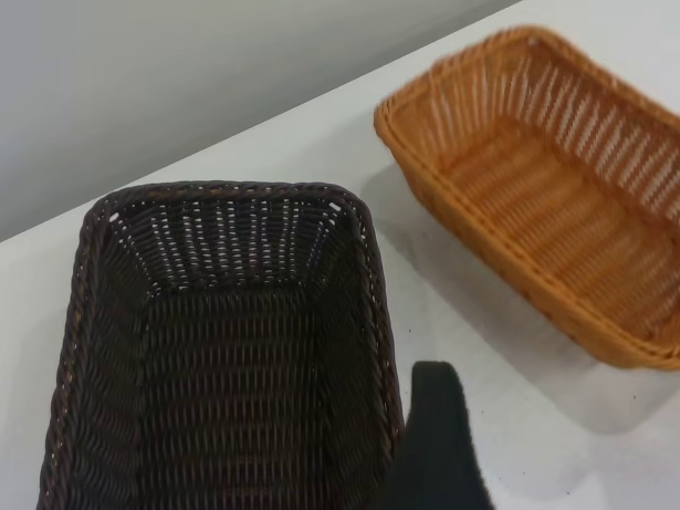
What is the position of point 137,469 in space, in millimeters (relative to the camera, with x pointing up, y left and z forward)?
(-144, 136, 460)

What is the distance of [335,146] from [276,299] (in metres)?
0.193

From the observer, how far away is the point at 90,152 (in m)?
0.642

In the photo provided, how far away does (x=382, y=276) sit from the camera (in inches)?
18.23

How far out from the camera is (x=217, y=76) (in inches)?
26.38

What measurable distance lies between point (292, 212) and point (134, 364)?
15.8cm

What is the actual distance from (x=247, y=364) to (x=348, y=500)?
130mm

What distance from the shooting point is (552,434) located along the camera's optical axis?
1.632 ft

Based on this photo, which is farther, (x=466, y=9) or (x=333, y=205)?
(x=466, y=9)

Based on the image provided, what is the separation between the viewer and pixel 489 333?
0.546m

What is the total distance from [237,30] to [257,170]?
0.133 metres

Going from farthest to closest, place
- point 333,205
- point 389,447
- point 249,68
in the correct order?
point 249,68
point 333,205
point 389,447

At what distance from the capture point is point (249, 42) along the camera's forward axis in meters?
0.665

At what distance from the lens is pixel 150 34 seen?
59.2 cm

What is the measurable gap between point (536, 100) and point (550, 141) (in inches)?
1.60

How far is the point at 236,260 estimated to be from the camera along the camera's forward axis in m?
0.539

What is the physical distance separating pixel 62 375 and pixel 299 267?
20.5 centimetres

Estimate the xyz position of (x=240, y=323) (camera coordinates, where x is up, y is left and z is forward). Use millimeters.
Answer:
(-54, 78, 530)

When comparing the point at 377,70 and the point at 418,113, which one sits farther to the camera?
the point at 377,70

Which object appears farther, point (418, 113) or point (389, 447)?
point (418, 113)

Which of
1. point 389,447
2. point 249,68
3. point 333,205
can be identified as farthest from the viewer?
point 249,68

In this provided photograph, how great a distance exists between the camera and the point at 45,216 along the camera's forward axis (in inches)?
25.95

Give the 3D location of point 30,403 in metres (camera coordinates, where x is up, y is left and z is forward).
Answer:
(-0.107, 0.223, 0.496)
